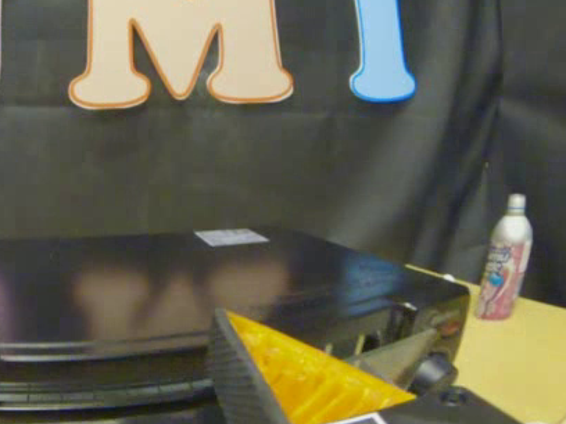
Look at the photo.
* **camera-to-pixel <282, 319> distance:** 20.6 centimetres
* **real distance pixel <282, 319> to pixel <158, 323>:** 5.6 centimetres
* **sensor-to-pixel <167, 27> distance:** 60.4 centimetres
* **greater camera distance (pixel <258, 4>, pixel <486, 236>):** pixel <486, 236>
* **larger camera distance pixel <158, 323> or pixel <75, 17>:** pixel <75, 17>
